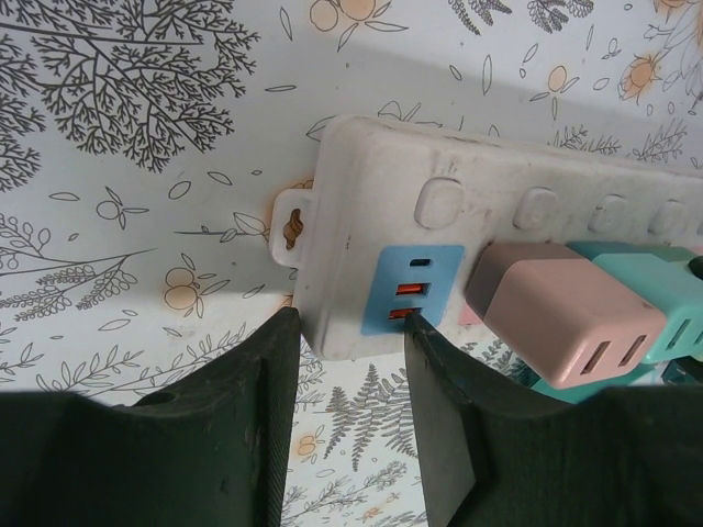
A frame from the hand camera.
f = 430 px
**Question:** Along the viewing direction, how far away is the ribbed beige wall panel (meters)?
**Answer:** I'd need a view that shows the ribbed beige wall panel, and this one doesn't.

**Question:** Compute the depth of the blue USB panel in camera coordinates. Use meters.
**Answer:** Estimated at 0.147 meters.

